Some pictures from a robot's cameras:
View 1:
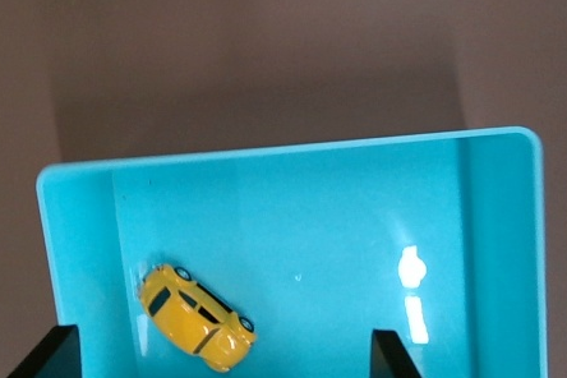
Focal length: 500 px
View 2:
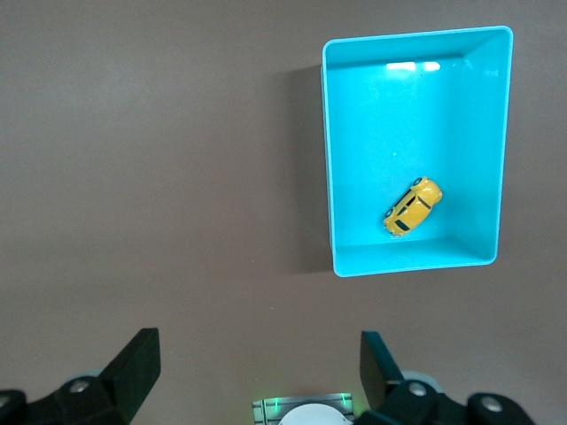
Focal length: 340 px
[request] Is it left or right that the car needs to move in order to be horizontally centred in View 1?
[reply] Right.
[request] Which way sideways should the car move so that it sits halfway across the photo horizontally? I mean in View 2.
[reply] Left.
